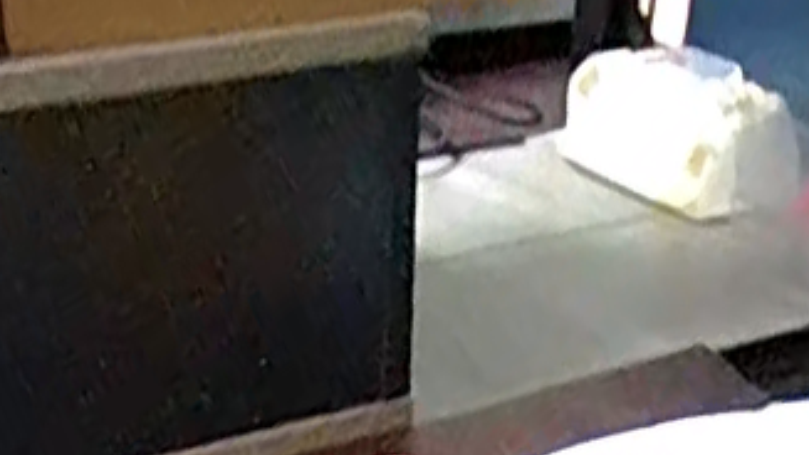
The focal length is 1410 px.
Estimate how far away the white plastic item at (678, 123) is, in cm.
96.1
